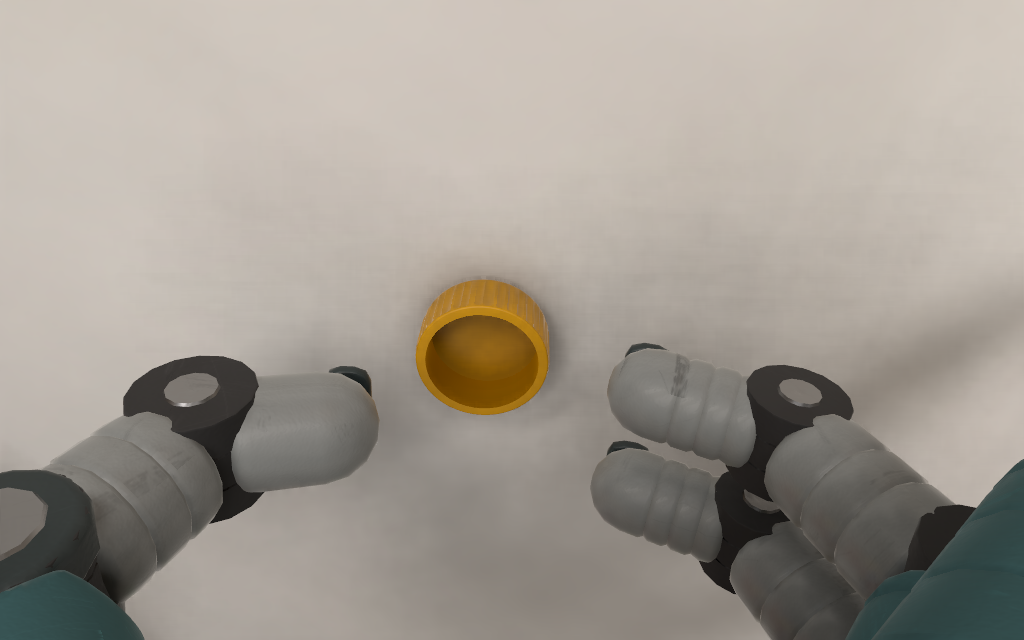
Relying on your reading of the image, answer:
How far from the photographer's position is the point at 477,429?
0.565 feet

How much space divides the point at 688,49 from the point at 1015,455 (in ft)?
0.42

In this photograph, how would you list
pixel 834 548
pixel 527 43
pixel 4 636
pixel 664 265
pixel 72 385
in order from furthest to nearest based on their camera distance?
pixel 72 385
pixel 664 265
pixel 527 43
pixel 834 548
pixel 4 636

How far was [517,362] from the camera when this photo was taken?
15.9 cm

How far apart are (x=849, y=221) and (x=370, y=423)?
100 millimetres

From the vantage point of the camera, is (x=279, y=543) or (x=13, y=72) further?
(x=279, y=543)

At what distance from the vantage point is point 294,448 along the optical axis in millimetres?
115

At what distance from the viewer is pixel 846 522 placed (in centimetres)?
9.5

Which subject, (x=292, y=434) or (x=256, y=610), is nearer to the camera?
(x=292, y=434)

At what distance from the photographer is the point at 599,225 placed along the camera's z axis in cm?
14.3

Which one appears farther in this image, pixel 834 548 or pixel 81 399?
pixel 81 399

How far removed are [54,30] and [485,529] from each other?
146 mm

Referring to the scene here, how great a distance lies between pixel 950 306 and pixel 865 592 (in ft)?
0.27

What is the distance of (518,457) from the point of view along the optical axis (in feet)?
0.58

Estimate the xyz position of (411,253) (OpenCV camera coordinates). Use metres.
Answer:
(-0.021, -0.014, 0.148)

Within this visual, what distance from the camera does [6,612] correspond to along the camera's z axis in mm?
78

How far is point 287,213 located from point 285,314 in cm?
2.5

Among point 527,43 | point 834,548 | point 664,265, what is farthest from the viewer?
point 664,265

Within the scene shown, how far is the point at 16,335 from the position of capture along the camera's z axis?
0.534 feet

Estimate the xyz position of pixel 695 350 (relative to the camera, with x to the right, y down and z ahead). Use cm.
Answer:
(4.1, 0.7, 15.8)

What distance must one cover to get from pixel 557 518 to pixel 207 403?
103 millimetres

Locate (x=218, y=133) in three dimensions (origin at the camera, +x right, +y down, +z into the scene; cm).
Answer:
(-5.6, -3.6, 13.6)

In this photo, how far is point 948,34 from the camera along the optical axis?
122mm
